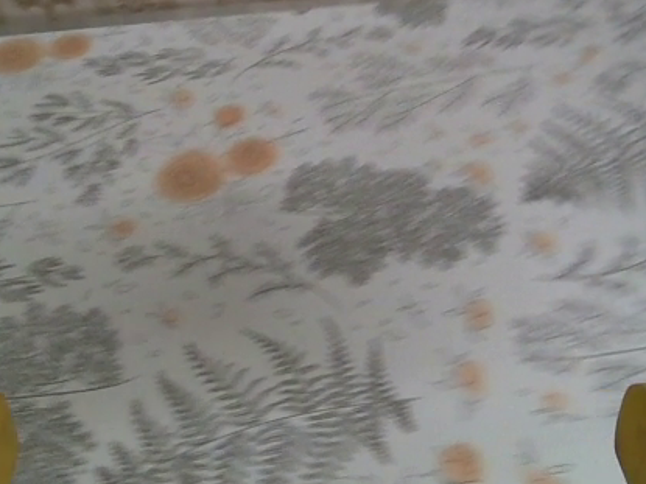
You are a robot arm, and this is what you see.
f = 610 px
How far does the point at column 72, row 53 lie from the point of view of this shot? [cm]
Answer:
It's 43.3 cm away.
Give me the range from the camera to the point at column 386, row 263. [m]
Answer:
0.346 m.
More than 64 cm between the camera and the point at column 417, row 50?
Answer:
no
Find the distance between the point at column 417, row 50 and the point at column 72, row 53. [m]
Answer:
I get 0.256 m.
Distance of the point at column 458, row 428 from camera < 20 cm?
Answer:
no
